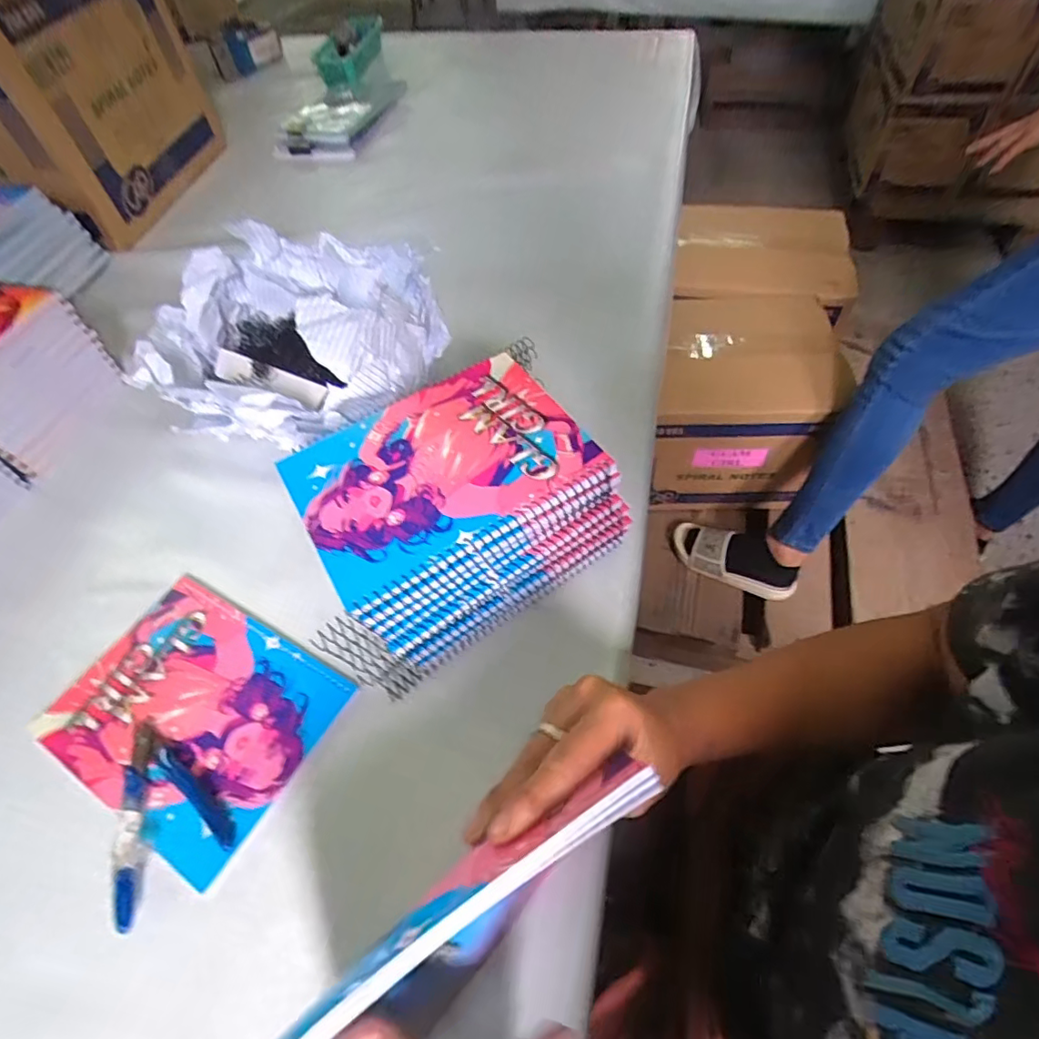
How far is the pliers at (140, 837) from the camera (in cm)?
36.5
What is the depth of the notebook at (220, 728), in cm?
40.8
